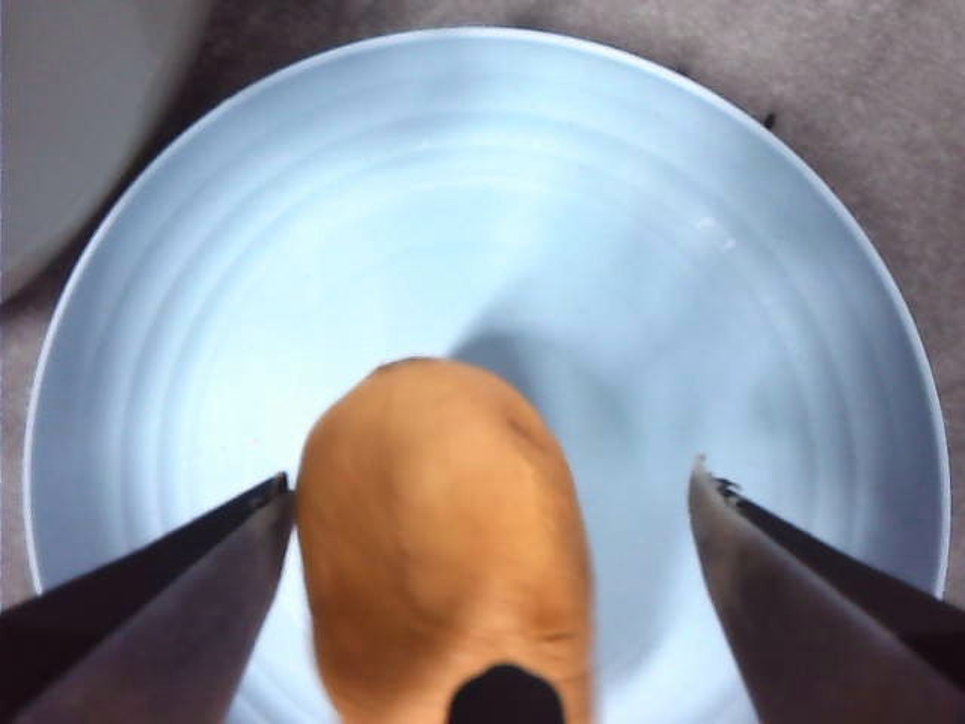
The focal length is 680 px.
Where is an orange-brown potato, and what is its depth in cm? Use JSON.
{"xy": [444, 542], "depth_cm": 11.1}
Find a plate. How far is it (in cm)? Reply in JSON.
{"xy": [534, 207], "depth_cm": 16.5}
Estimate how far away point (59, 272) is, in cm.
18.3
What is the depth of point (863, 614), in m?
0.072
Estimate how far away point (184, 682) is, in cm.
7.7
